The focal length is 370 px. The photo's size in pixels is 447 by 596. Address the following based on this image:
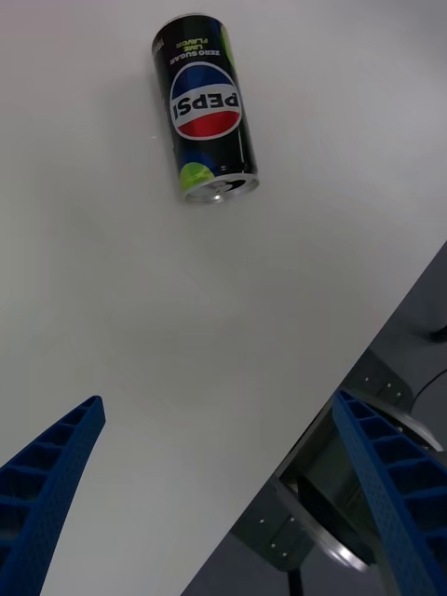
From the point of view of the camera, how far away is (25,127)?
244 mm

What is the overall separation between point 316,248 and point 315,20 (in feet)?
0.59

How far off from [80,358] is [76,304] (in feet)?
0.12

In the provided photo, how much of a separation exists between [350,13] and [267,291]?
23.4 cm

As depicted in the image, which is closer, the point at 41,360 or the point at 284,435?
the point at 41,360

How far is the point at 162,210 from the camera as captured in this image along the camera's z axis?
0.26m

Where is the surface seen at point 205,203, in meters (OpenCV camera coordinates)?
(-0.012, -0.069, 0.261)

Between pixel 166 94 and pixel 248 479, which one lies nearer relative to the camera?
pixel 166 94

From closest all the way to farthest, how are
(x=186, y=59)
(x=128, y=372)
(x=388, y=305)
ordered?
(x=186, y=59) < (x=128, y=372) < (x=388, y=305)

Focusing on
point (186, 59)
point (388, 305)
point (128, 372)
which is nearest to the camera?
point (186, 59)

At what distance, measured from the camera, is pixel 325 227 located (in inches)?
10.97

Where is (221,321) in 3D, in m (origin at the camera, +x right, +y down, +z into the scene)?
(-0.001, 0.015, 0.261)

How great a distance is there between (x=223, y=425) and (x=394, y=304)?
0.538 ft

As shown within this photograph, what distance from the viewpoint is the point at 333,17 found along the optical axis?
0.29 metres

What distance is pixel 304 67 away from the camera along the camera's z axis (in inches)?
11.02

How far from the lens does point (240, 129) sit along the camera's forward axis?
0.22m

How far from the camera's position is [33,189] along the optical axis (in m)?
0.24

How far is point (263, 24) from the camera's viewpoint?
0.905ft

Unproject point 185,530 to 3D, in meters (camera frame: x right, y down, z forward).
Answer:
(-0.025, 0.161, 0.253)

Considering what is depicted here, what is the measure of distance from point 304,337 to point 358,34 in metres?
0.24

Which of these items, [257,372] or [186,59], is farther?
[257,372]

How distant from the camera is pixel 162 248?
25.5 cm

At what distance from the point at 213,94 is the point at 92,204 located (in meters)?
0.11
